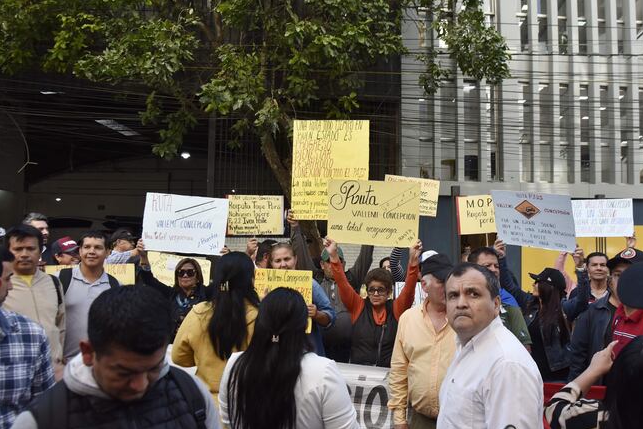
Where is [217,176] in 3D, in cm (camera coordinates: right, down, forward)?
(-282, -103, 1870)

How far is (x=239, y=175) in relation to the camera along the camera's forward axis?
1885cm

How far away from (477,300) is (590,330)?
2.61 metres

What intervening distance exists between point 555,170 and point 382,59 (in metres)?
6.06

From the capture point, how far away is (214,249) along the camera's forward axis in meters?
7.83

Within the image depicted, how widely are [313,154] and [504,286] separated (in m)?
2.29

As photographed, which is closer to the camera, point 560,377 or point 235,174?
point 560,377

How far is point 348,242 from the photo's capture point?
21.1ft

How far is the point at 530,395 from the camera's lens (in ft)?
9.97

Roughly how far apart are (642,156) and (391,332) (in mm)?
17032

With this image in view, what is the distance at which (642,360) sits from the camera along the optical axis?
90.6 inches

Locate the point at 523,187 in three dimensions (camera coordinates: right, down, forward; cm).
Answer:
(579, -77, 1957)

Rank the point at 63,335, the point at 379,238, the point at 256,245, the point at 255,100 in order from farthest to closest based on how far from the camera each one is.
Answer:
the point at 255,100 > the point at 256,245 > the point at 379,238 > the point at 63,335

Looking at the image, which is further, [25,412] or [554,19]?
[554,19]

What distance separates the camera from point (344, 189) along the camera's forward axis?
21.4ft

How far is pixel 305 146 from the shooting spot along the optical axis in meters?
6.96

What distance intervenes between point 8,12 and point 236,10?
15.4ft

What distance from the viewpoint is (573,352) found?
5.77 m

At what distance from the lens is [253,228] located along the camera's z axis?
8941 millimetres

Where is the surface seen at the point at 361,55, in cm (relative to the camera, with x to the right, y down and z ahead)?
(89, -355, 1536)

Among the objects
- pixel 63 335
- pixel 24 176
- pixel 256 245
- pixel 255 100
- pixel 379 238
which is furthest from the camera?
pixel 24 176

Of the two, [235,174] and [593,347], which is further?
[235,174]

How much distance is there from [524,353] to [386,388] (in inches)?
82.8
